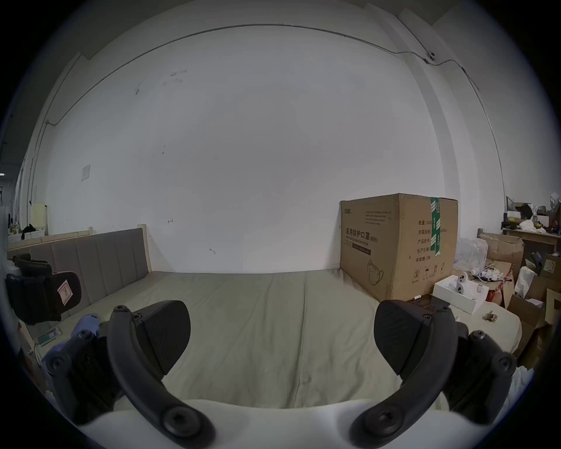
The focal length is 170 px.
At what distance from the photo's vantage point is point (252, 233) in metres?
1.12

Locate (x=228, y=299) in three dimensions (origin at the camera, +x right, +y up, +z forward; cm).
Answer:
(-25.4, -36.7, 73.7)

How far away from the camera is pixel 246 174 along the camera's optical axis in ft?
3.56

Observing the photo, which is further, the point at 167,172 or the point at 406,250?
the point at 167,172

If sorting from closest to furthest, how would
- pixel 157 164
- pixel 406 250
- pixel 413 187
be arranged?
pixel 406 250, pixel 157 164, pixel 413 187

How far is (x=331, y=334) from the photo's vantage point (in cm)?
46.9

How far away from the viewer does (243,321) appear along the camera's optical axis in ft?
1.85

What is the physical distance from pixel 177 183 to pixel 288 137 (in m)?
0.88

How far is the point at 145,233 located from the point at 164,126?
35.04 inches

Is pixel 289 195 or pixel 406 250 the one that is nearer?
pixel 406 250

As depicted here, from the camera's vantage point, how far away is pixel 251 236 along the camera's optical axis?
111.9 cm

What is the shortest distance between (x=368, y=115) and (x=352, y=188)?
0.71 m

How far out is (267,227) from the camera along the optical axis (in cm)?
112.3

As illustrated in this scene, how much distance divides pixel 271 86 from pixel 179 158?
36.17 inches

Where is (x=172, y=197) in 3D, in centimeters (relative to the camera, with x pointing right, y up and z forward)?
(-80.1, 20.3, 105.2)

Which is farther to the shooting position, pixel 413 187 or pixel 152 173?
pixel 413 187

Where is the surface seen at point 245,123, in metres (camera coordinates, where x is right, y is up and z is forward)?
(-0.253, 0.742, 1.052)

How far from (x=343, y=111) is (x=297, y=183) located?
74.7 centimetres

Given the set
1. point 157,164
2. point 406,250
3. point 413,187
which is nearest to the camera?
point 406,250

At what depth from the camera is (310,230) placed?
1.15 m

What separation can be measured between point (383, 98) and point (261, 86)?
3.759ft

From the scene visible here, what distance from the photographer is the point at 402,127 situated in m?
1.12

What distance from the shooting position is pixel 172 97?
968 mm
